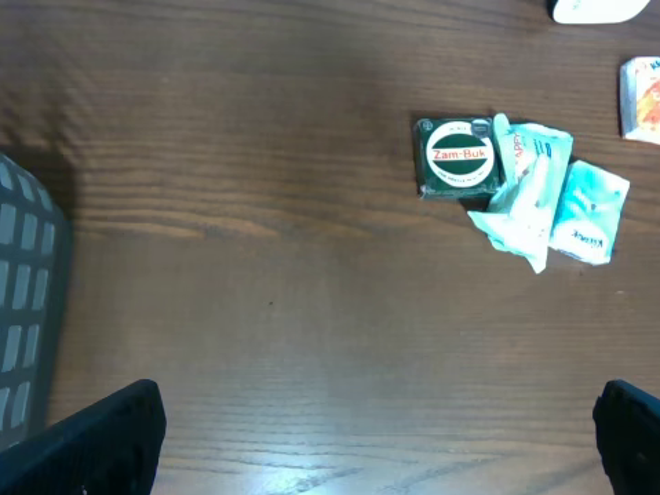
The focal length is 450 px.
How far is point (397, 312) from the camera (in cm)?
36.2
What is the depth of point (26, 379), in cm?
29.7
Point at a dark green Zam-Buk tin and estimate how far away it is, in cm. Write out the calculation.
Position in the image: (459, 171)
Endpoints: (418, 158), (496, 158)
Size in pixels = 496 − 418 = 78 px
True size ≈ 6.4 cm
Depth = focal length × true size / size in pixels = 450 × 6.4 / 78 = 36.9 cm
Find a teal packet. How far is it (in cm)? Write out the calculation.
Position in the image: (597, 188)
Endpoints: (578, 258), (601, 170)
Size in pixels = √((601 − 578)² + (258 − 170)²) = 91 px
True size ≈ 7.7 cm
Depth = focal length × true size / size in pixels = 450 × 7.7 / 91 = 38.1 cm
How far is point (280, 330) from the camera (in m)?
0.351
